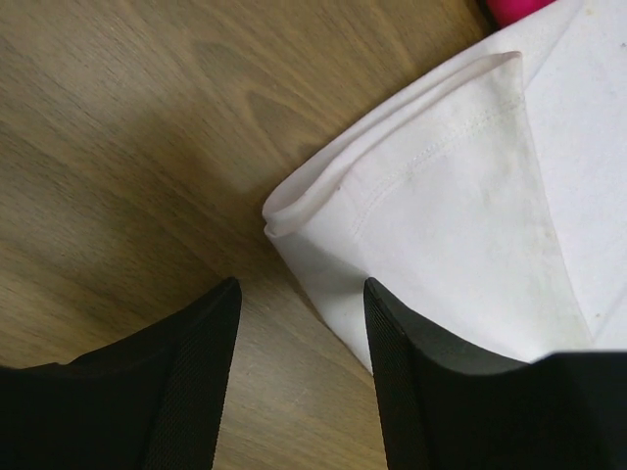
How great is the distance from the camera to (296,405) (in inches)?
6.97

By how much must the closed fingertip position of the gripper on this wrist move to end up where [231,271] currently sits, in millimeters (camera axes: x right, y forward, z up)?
(-27, 2, 6)

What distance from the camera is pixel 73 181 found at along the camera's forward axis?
0.405ft

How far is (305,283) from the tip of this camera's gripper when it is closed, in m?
0.009

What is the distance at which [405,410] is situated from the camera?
8.4 centimetres

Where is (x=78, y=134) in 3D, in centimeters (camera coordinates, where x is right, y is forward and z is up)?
(-7.6, 12.1, 3.4)

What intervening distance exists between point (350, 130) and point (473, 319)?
0.410 ft

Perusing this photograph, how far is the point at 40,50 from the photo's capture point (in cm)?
11.3

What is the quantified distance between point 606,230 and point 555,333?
0.07 meters

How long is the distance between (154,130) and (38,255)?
0.06 m

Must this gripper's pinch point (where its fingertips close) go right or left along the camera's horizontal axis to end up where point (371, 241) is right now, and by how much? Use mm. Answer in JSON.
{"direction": "right", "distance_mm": 30}

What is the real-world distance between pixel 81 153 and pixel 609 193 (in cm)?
27.7

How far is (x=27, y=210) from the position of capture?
120mm

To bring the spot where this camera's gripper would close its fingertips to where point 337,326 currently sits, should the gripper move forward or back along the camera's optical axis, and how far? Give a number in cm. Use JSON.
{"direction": "forward", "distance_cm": 2.0}

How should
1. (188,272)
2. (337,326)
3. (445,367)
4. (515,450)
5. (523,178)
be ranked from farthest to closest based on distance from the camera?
(523,178)
(337,326)
(188,272)
(445,367)
(515,450)

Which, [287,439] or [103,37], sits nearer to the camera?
[103,37]

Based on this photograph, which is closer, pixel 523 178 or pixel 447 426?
pixel 447 426

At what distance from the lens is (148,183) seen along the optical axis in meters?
0.13

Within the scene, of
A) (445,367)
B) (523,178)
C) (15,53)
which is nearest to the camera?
(445,367)

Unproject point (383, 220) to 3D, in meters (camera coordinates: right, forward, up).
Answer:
(0.029, 0.166, 0.008)

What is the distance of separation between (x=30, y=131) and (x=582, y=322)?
30.8 centimetres

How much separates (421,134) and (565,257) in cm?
13.7

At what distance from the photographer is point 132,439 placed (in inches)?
2.58

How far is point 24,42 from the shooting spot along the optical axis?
0.11 meters

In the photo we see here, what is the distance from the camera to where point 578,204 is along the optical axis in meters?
0.22

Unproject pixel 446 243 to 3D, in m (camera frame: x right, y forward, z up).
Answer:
(0.063, 0.184, -0.002)
